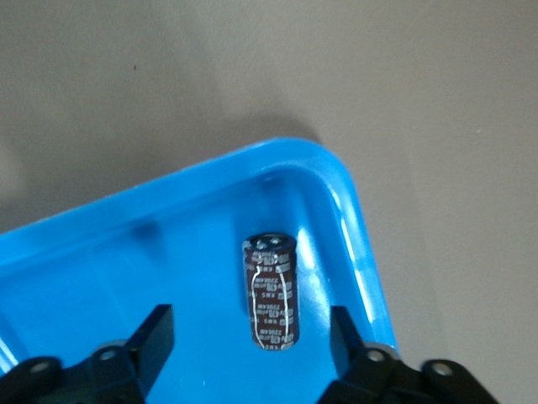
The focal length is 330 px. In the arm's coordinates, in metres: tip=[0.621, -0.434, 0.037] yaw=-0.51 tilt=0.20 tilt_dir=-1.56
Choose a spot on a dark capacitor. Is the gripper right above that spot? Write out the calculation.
Dark capacitor: at (271, 290)
Spot straight below the gripper: (249, 310)
Error right in the image ≈ 0.012 m
Error up in the image ≈ 0.014 m
Image right, in the arm's axes = (cos(yaw), sin(yaw)) = (cos(-0.51), sin(-0.51)) = (0.873, -0.488)
Image up, in the arm's axes = (-sin(yaw), cos(yaw)) = (0.488, 0.873)
Move = error right * image right + error up * image up = 0.012 * (0.873, -0.488) + 0.014 * (0.488, 0.873) = (0.017, 0.006) m
New position = tip + move = (0.621, -0.434) + (0.017, 0.006) = (0.638, -0.428) m
Distance to move = sqrt(0.017^2 + 0.006^2) = 0.018 m
Lined up (within 0.02 m)? 0.018 < 0.02, so yes
